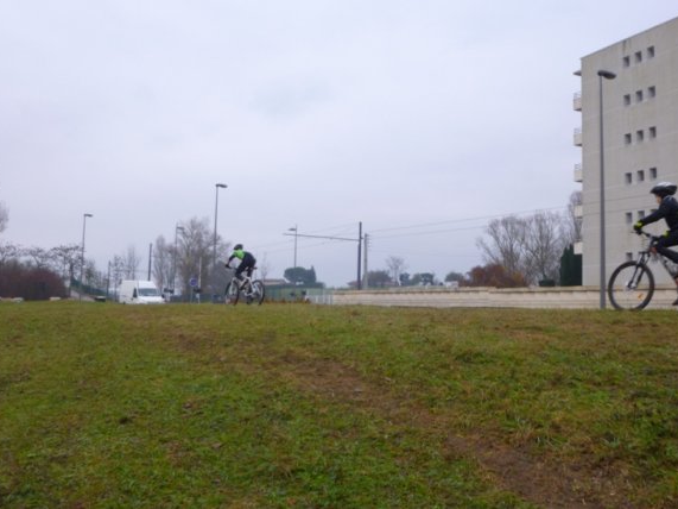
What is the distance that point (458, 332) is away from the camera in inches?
358

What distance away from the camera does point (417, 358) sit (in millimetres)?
7834

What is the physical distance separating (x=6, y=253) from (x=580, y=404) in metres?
70.0

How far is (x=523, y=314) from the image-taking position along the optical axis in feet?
36.3

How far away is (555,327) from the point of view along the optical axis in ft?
29.8

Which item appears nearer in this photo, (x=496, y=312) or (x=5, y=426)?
(x=5, y=426)

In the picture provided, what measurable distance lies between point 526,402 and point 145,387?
4.20 metres

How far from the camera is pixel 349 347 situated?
8.76 metres

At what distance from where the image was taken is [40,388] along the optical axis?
28.5 ft

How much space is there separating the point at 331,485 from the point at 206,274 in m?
75.8

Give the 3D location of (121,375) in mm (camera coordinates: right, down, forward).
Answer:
(-2564, 1429, 8784)

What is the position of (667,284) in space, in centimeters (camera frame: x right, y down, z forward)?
(560, 52, 1197)

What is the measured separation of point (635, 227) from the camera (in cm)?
1018

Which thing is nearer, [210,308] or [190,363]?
[190,363]

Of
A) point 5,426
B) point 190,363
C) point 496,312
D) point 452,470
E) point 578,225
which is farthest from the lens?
point 578,225

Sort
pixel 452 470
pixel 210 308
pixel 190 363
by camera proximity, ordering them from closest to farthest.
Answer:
pixel 452 470
pixel 190 363
pixel 210 308

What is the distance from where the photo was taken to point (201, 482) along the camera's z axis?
5.65m

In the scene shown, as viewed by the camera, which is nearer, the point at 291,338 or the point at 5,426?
the point at 5,426

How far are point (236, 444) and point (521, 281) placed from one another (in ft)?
226

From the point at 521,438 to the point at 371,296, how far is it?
89.8ft

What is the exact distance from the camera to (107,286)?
80.8 m

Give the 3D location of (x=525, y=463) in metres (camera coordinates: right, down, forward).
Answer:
(1.39, 1.55, 5.31)

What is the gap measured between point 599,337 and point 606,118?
47923 millimetres
